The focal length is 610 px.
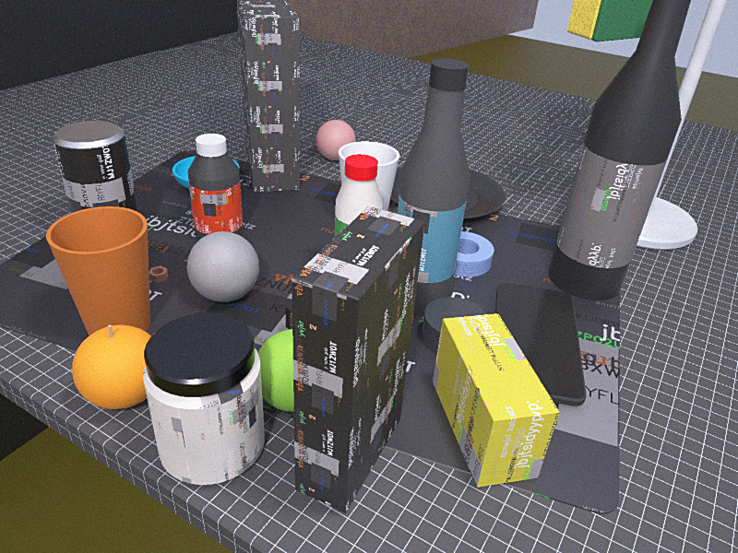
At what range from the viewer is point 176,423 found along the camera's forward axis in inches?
15.06

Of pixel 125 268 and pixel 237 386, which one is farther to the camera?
pixel 125 268

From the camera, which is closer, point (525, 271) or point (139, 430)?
point (139, 430)

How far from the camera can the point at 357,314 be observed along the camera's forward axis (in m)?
0.312

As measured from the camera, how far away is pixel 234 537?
0.397 meters

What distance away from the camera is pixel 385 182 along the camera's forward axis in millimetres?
675

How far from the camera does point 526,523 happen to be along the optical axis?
0.412 metres

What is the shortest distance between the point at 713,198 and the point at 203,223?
0.687 m

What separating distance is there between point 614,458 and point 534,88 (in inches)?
36.89

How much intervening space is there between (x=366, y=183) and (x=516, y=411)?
24.9 centimetres

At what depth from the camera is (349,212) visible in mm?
558

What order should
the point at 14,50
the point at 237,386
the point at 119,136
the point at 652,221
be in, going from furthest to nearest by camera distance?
1. the point at 14,50
2. the point at 652,221
3. the point at 119,136
4. the point at 237,386

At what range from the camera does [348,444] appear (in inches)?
14.52

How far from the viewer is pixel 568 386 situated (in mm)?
509

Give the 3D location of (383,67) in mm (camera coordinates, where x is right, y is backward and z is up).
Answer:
(30, -1284, 439)

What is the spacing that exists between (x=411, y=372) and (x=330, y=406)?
176 millimetres

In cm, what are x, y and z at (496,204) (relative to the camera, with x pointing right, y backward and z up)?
(15.9, -76.2, 9.0)
